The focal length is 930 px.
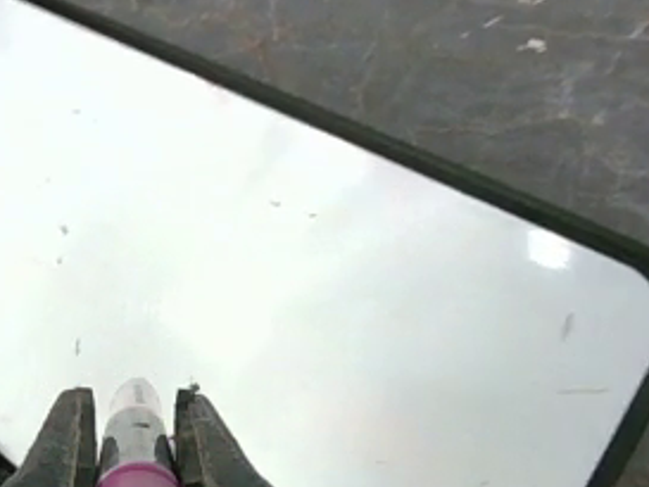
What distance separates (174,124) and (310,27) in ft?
0.59

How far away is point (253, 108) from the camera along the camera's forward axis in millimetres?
288

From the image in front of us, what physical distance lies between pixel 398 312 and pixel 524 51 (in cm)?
20.0

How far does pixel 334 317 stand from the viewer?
0.29 metres

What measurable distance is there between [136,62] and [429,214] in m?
0.11

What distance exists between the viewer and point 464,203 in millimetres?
258

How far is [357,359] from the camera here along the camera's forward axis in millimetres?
287

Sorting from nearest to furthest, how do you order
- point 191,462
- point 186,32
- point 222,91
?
point 191,462 → point 222,91 → point 186,32

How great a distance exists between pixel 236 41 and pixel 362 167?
229mm

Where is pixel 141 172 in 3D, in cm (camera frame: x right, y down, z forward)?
(-6.4, -2.5, 32.0)

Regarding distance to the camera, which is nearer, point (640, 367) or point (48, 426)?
point (48, 426)

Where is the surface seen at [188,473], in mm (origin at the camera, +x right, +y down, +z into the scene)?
(-16, 27, 107)

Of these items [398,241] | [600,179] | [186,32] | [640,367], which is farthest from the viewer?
[186,32]

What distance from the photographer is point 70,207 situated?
13.50 inches

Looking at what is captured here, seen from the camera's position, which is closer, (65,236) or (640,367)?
(640,367)

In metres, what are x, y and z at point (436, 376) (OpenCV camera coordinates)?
(0.031, 0.038, 0.275)

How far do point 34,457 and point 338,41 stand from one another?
0.38 m

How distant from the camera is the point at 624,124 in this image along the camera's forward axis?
411mm

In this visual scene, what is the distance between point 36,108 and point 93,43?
0.135ft

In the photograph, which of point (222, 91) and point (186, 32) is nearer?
point (222, 91)

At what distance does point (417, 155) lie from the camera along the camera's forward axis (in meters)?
0.26

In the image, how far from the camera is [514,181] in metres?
0.41

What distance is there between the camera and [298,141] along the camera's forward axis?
0.28 meters
